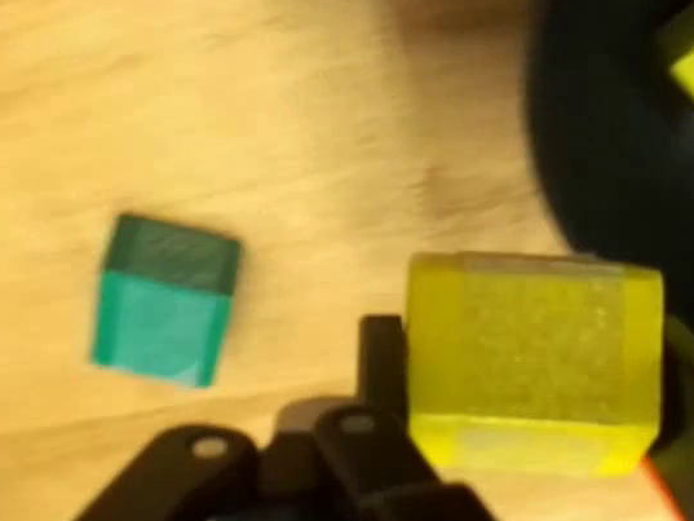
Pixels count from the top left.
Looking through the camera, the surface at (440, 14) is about 24 centimetres away.
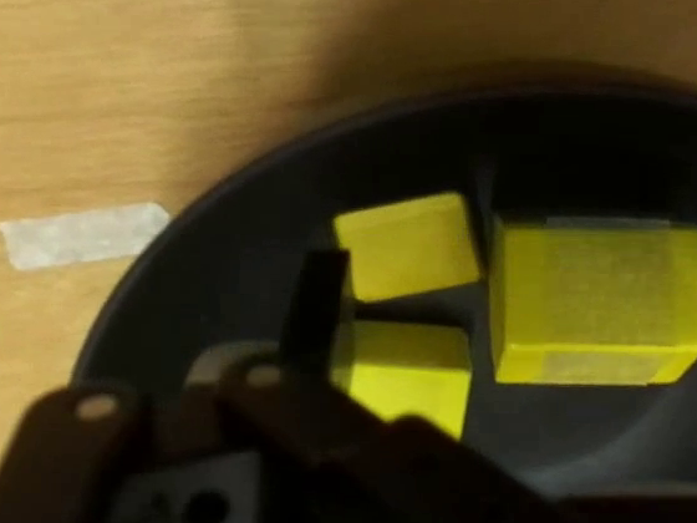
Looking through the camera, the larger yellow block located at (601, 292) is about 18 centimetres away.
